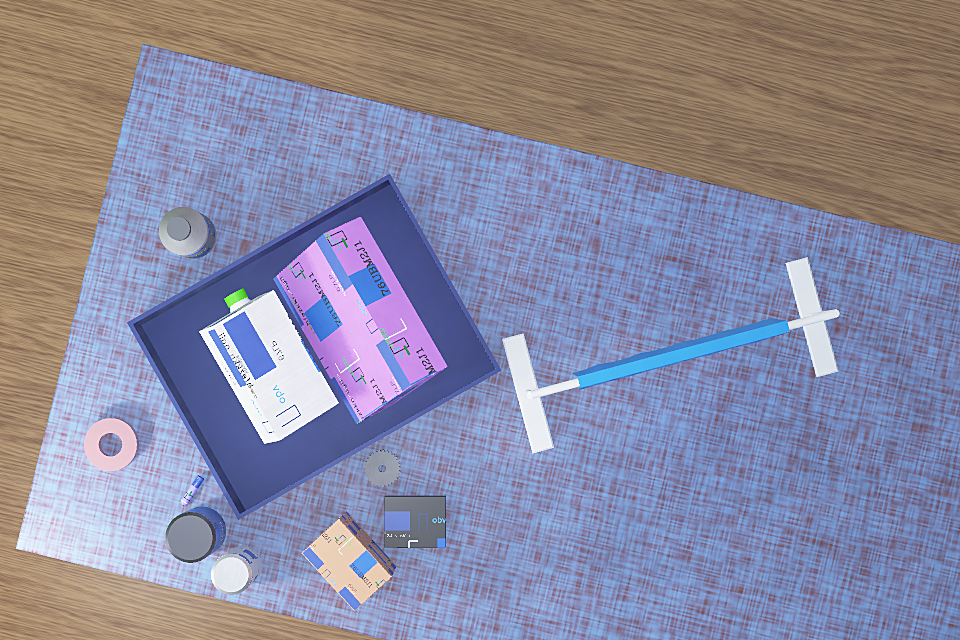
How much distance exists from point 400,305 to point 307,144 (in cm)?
30.5

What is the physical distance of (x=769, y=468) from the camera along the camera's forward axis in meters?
2.952

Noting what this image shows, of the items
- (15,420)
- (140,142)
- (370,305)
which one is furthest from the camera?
(15,420)

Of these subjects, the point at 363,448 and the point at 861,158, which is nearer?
the point at 363,448

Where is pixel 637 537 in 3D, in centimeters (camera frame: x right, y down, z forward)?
(21.3, 29.5, 295.0)

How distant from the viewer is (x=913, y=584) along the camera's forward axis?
116.06 inches

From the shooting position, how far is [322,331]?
2.871 m

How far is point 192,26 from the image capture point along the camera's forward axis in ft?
12.810

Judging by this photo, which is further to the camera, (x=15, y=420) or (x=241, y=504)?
(x=15, y=420)

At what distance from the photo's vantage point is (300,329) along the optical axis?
9.691 feet

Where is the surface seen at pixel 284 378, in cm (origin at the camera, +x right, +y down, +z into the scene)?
(-25.4, 7.6, 282.6)

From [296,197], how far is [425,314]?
0.777 ft

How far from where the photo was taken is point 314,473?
2.877 metres

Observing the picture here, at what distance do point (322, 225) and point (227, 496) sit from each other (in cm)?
38.9

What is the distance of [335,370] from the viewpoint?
2884 mm

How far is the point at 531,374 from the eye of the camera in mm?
2943

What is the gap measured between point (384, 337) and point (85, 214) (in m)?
1.287

